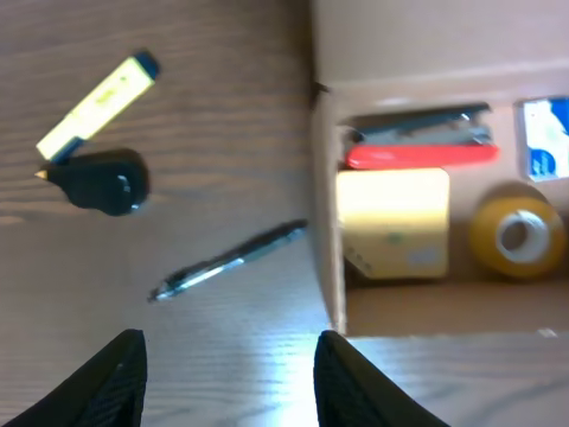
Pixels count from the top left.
1. If the image were rotated a full 360 degrees, which side would the container at column 414, row 48 be on, left or right?
[1] right
[2] left
[1] right
2. Sorting detections by x ascending, would the container at column 414, row 48 come after or before an object sitting exactly at the image centre?
[1] after
[2] before
[1] after
